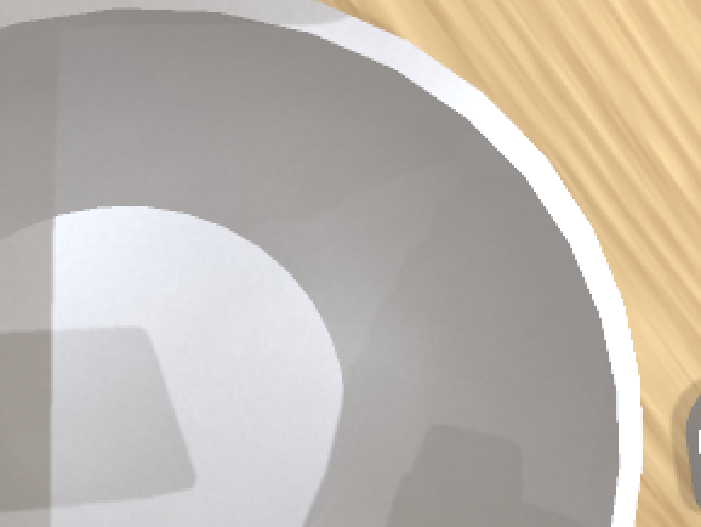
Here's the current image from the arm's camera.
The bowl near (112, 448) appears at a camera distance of 15 cm.
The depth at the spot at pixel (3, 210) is 14 cm.
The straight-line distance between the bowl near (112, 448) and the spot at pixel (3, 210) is 3 cm.
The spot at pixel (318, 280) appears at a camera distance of 15 cm.
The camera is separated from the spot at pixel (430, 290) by 15 cm.
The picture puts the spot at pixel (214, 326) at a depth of 15 cm.
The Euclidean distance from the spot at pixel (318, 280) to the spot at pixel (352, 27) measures 4 cm.
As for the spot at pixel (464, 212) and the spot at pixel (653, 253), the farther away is the spot at pixel (653, 253).
